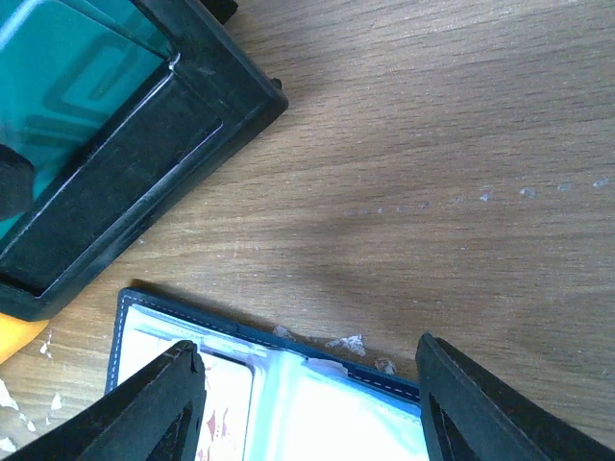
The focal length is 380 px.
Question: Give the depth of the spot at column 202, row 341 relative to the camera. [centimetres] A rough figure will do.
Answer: 13cm

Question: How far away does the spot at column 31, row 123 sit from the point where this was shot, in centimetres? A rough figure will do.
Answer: 9cm

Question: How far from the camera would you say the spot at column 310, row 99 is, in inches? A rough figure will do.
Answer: 5in

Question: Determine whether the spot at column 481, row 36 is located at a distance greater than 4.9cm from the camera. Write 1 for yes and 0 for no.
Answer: 1

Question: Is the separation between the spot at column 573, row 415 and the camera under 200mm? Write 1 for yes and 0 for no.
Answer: 1

